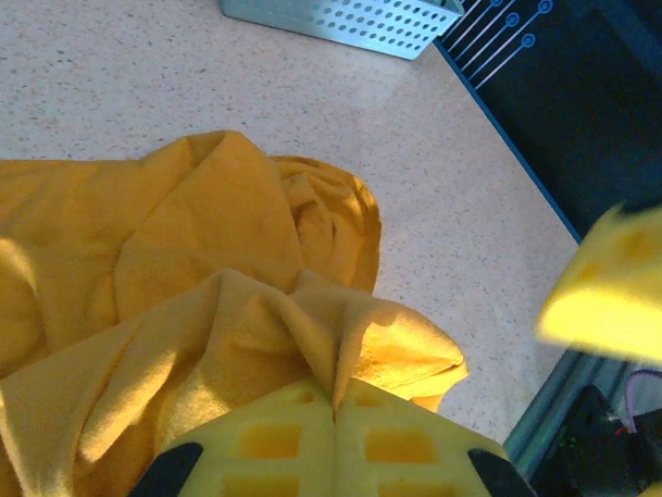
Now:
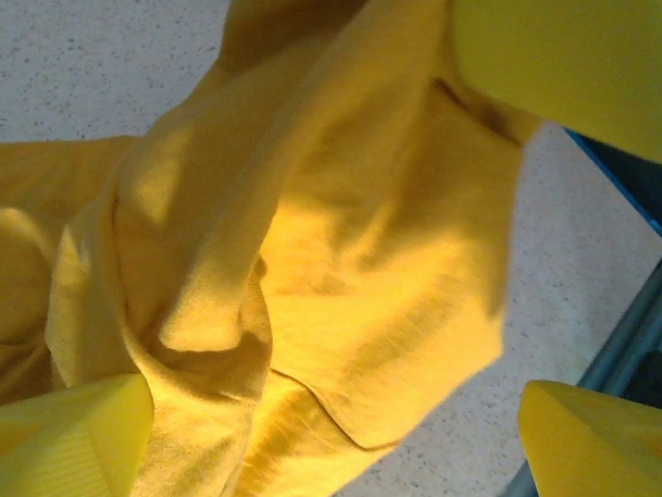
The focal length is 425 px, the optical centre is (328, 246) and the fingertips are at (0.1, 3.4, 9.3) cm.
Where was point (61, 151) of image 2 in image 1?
[48, 173]
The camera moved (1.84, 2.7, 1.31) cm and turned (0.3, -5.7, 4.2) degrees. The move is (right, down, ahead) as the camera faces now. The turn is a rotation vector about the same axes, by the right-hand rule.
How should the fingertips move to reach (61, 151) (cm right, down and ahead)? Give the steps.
Same point in image 1: (48, 173)
Lens distortion: small
Without the rotation = (48, 173) rotated by (-0.3, 5.7, -4.2) degrees = (101, 197)
Shift in y = 197 - 151 = 46 px
Pixels from centre = 197 - 246 = -49 px
Depth = (focal length * move down - pixels from centre * move ahead) / shift = (425 * 2.7 - (-49) * 1.31) / 46 = (1147.5 - (-64.19)) / 46 = 1211.69 / 46 = 26.3 cm
Right of the camera: about -16.7 cm
Down from the camera: about -5.9 cm
From the fingertips = (right, down, depth) - fingertips = (-16.7, -5.9, 26.3) - (0.1, 3.4, 9.3) = (-16.8, -9.3, 17.0) cm
Between the fingers? no
